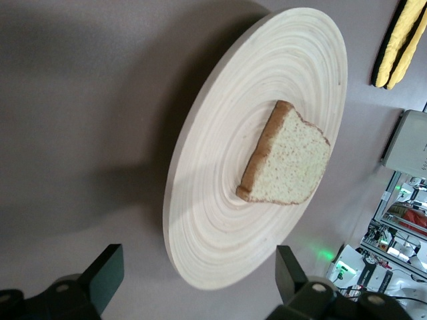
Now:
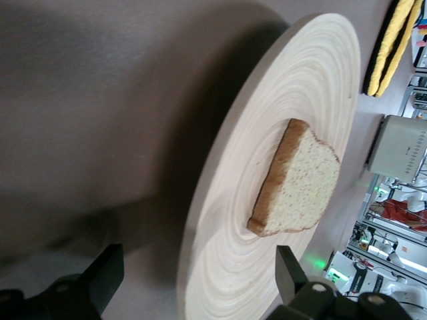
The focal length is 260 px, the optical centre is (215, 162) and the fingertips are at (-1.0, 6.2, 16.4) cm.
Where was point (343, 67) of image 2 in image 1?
[328, 55]
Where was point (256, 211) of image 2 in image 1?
[244, 180]
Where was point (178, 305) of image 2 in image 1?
[166, 245]
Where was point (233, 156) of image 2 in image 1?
[214, 124]
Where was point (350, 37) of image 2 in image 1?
[331, 28]
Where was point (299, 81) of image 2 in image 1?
[282, 66]
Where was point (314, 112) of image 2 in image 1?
[303, 96]
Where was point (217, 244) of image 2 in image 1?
[205, 201]
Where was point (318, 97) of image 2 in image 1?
[306, 82]
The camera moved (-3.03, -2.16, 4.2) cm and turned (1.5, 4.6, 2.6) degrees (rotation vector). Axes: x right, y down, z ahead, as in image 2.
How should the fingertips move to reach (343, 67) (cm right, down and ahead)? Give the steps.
Match in image 1: (328, 55)
Lens distortion: small
Without the rotation = (328, 55) rotated by (-1.5, -4.6, -2.6) degrees = (298, 62)
Parallax in x = 298 - 343 = -45 px
Pixels from centre = 298 - 215 = 83 px
Depth = (focal length * move right - pixels from centre * move ahead) / parallax = (260 * (-3.03) - 83 * 4.2) / (-45) = (-787.8 - 348.6) / (-45) = -1136.4 / (-45) = 25.3 cm
Right of the camera ≈ 12.6 cm
Down from the camera ≈ -9.4 cm
Offset = (right, down, depth) - fingertips = (12.6, -9.4, 25.3) - (-1.0, 6.2, 16.4) = (13.6, -15.6, 8.9) cm
Between the fingers? no
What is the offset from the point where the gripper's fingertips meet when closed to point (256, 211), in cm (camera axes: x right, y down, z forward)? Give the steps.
Match in image 1: (244, 180)
Lens distortion: small
Without the rotation = (244, 180) rotated by (-1.5, -4.6, -2.6) degrees = (224, 186)
Parallax in x = 224 - 256 = -32 px
Pixels from centre = 224 - 215 = 9 px
Depth = (focal length * move right - pixels from centre * move ahead) / parallax = (260 * (-3.03) - 9 * 4.2) / (-32) = (-787.8 - 37.8) / (-32) = -825.6 / (-32) = 25.8 cm
Right of the camera = (x - centre x) * depth / focal length = (256 - 215) * 25.8 / 260 = 4.1 cm
Down from the camera = (y - centre y) * depth / focal length = (211 - 162) * 25.8 / 260 = 4.9 cm
Offset = (right, down, depth) - fingertips = (4.1, 4.9, 25.8) - (-1.0, 6.2, 16.4) = (5.1, -1.3, 9.4) cm
Between the fingers? no
